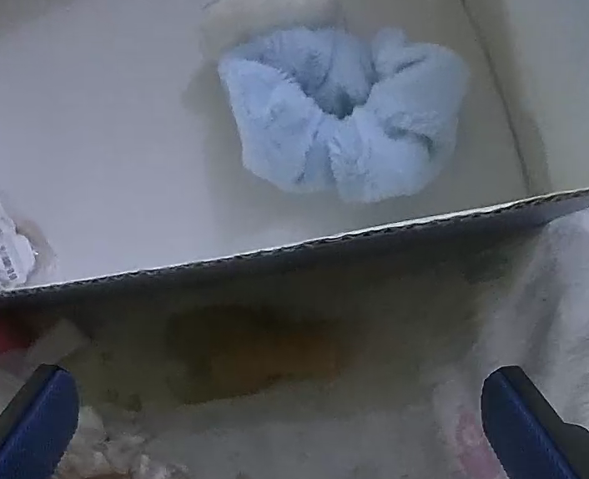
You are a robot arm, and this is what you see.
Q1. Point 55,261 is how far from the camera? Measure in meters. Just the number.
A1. 0.241

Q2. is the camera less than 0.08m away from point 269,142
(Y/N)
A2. N

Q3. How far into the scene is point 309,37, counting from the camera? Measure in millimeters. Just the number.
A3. 194

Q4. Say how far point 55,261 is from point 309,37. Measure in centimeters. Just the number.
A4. 16.4

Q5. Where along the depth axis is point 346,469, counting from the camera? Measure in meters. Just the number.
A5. 0.176

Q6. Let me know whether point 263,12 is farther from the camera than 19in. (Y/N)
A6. N

